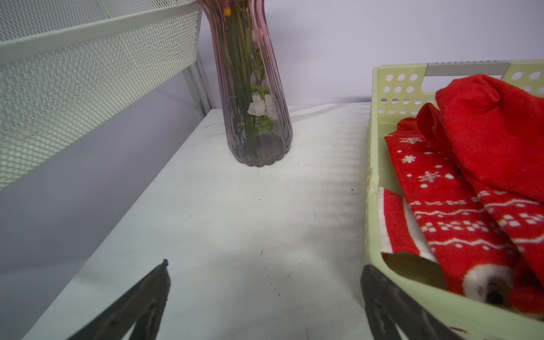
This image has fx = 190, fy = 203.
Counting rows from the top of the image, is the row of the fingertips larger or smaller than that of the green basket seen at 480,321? smaller
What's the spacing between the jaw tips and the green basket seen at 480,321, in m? 0.087 m
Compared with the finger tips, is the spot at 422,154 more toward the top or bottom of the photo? top
